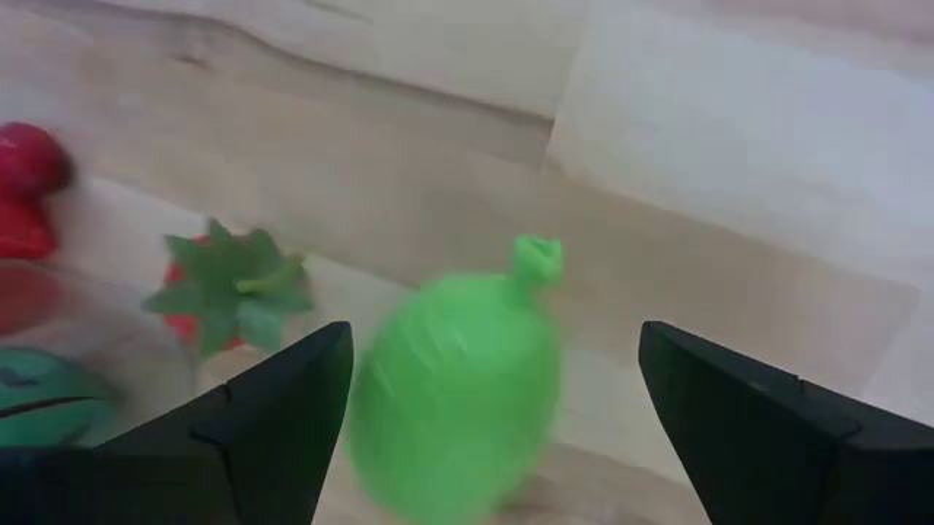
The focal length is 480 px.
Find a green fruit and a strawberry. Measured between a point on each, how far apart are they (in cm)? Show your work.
Green fruit: pixel (56, 400), depth: about 14.8 cm
Strawberry: pixel (34, 158), depth: about 14.3 cm
Difference in the image plane: about 7.5 cm
Depth difference = 14.8 - 14.3 = 0.5 cm
Total distance = sqrt(difference in the image plane^2 + depth difference^2) = sqrt(7.5^2 + 0.5^2) = 7.5 cm
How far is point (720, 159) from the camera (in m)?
0.12
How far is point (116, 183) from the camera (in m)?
0.15
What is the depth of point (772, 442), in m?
0.07
